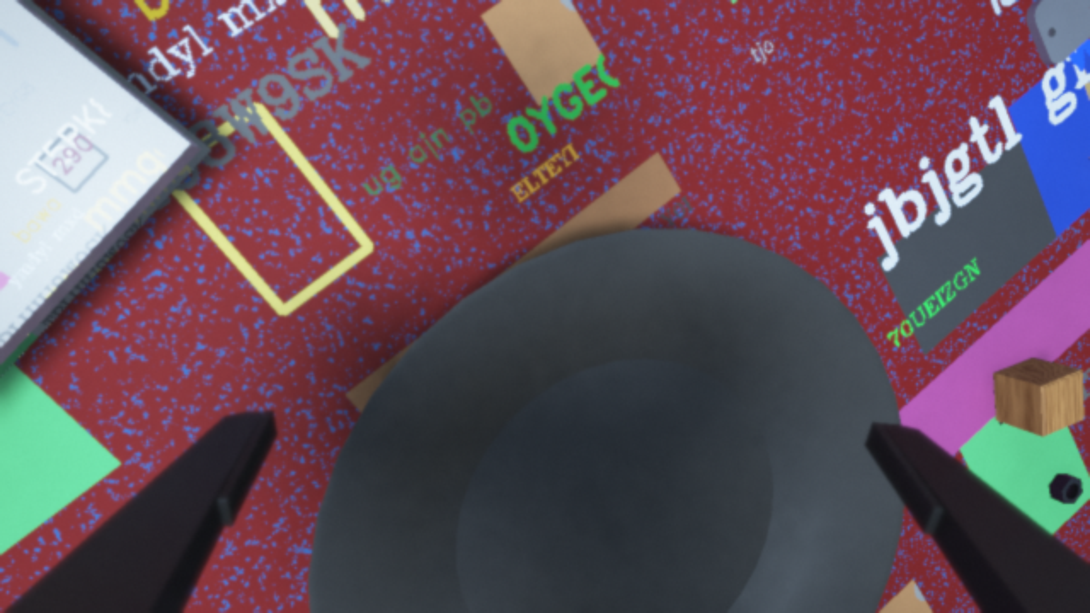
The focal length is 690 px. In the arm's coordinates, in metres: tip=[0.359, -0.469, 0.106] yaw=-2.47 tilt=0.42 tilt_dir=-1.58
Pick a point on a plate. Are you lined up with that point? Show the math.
Plate: at (620, 445)
Spot straight below the gripper: (437, 292)
Gap right in the picture: about 0.066 m
Gap up in the picture: about -0.056 m
Picture right, in the arm's axes = (cos(yaw), sin(yaw)) = (cos(-2.47), sin(-2.47)) = (-0.783, -0.622)
Picture up, in the arm's axes = (-sin(yaw), cos(yaw)) = (0.622, -0.783)
Move = gap right * picture right + gap up * picture up = 0.066 * (-0.783, -0.622) + (-0.056) * (0.622, -0.783) = (-0.087, 0.003) m
New position = tip + move = (0.359, -0.469) + (-0.087, 0.003) = (0.272, -0.466) m
Length of the move = sqrt((-0.087)^2 + 0.003^2) = 0.087 m
Lined up (within 0.02 m)? 0.087 >= 0.02, so no
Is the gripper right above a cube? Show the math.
Cube: at (1039, 395)
Spot straight below the gripper: (437, 292)
Gap right in the picture: about 0.249 m
Gap up in the picture: about -0.043 m
Picture right, in the arm's axes = (cos(yaw), sin(yaw)) = (cos(-2.47), sin(-2.47)) = (-0.783, -0.622)
Picture up, in the arm's axes = (-sin(yaw), cos(yaw)) = (0.622, -0.783)
Move = gap right * picture right + gap up * picture up = 0.249 * (-0.783, -0.622) + (-0.043) * (0.622, -0.783) = (-0.222, -0.121) m
New position = tip + move = (0.359, -0.469) + (-0.222, -0.121) = (0.137, -0.590) m
Length of the move = sqrt((-0.222)^2 + (-0.121)^2) = 0.253 m
Lined up (within 0.02 m)? 0.253 >= 0.02, so no
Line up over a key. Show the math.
Key: at (1058, 28)
Spot straight below the gripper: (437, 292)
Gap right in the picture: about 0.251 m
Gap up in the picture: about 0.107 m
Picture right, in the arm's axes = (cos(yaw), sin(yaw)) = (cos(-2.47), sin(-2.47)) = (-0.783, -0.622)
Picture up, in the arm's axes = (-sin(yaw), cos(yaw)) = (0.622, -0.783)
Move = gap right * picture right + gap up * picture up = 0.251 * (-0.783, -0.622) + 0.107 * (0.622, -0.783) = (-0.130, -0.240) m
New position = tip + move = (0.359, -0.469) + (-0.130, -0.240) = (0.229, -0.709) m
Length of the move = sqrt((-0.130)^2 + (-0.240)^2) = 0.273 m
Lined up before the move (within 0.02 m)? 0.273 >= 0.02, so no
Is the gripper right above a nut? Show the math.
Nut: at (1065, 487)
Spot straight below the gripper: (437, 292)
Gap right in the picture: about 0.298 m
Gap up in the picture: about -0.096 m
Picture right, in the arm's axes = (cos(yaw), sin(yaw)) = (cos(-2.47), sin(-2.47)) = (-0.783, -0.622)
Picture up, in the arm's axes = (-sin(yaw), cos(yaw)) = (0.622, -0.783)
Move = gap right * picture right + gap up * picture up = 0.298 * (-0.783, -0.622) + (-0.096) * (0.622, -0.783) = (-0.293, -0.110) m
New position = tip + move = (0.359, -0.469) + (-0.293, -0.110) = (0.066, -0.579) m
Length of the move = sqrt((-0.293)^2 + (-0.110)^2) = 0.313 m
Lined up (within 0.02 m)? 0.313 >= 0.02, so no
